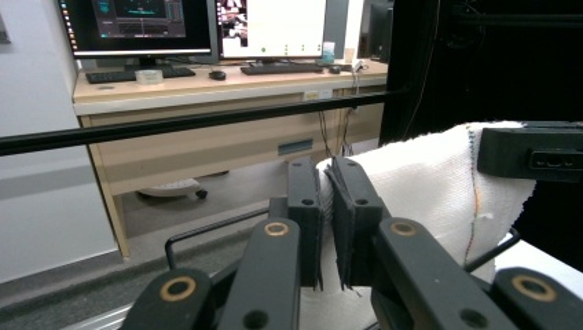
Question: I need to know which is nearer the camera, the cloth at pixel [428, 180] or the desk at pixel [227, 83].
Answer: The cloth

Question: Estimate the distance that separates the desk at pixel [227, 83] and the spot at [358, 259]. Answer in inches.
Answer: Approximately 51.5 inches

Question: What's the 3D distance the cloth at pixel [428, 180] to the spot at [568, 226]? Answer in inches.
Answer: Approximately 55.3 inches

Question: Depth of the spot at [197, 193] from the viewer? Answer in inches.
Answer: Approximately 68.8 inches

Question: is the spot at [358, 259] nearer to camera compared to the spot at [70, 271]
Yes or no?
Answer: Yes

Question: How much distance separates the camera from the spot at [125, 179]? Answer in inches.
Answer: Approximately 48.0 inches

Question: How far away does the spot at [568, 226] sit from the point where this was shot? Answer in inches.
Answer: Approximately 44.3 inches

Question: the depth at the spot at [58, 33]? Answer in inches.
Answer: Approximately 41.4 inches

